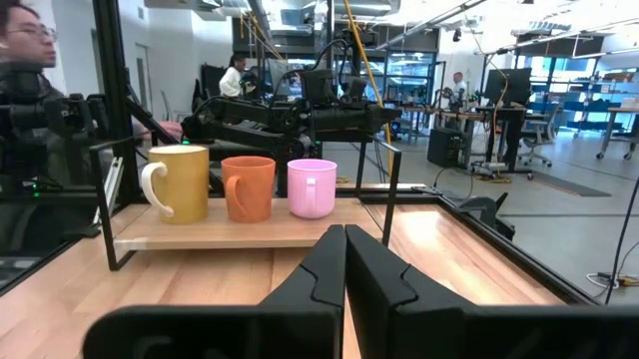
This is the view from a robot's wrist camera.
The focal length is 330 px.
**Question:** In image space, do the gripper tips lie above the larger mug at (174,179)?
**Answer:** no

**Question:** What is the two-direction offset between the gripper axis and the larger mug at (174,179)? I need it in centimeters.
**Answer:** left by 22.8 cm, down by 11.4 cm

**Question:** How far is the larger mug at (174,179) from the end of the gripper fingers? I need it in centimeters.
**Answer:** 44.7 cm

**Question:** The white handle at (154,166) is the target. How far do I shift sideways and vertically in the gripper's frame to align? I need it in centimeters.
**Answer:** left by 24.8 cm, down by 8.7 cm

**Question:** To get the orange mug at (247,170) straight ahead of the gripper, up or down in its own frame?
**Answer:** down

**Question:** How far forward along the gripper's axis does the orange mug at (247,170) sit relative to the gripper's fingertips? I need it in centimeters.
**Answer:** 37.8 cm

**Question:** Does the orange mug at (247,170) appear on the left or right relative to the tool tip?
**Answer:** left

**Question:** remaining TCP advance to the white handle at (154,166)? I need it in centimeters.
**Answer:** 35.4 cm

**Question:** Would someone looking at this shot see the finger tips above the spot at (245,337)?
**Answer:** yes

